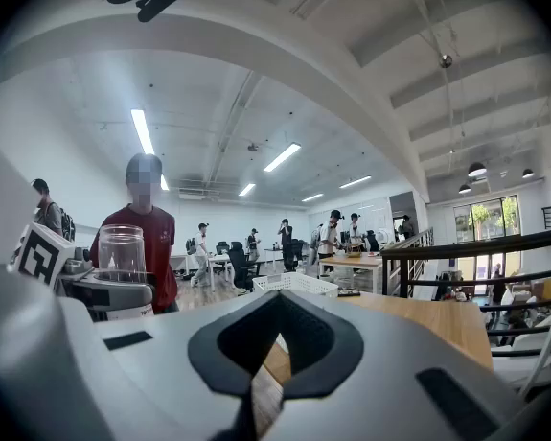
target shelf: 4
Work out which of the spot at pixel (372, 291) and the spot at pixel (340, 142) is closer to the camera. The spot at pixel (372, 291)
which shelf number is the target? The target is shelf 4.
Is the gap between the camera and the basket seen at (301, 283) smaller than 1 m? Yep
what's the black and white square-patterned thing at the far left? It's a fiducial marker, like an AR tag, on a white block.
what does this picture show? A wide-angle gripper camera view of a large white room with people standing and working around tables.
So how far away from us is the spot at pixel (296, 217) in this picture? 6.6 m
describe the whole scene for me A fisheye view of a bright, white-walled workspace with strip lights on the ceiling, where several people are standing around tables. A person in a dark red shirt with a blurred face stands on the left near some clear cups. A gripper fills the foreground, and there are black railings and tall windows on the right.
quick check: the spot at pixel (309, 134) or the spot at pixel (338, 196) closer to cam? The spot at pixel (309, 134)
